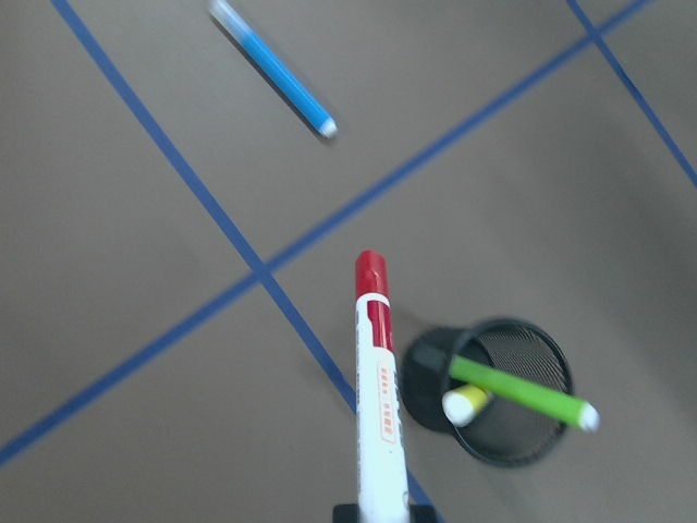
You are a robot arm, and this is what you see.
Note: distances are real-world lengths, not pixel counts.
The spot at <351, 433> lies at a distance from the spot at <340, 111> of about 0.26m.
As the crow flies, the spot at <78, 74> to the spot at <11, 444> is 0.27m.
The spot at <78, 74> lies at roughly 0.38m from the camera.
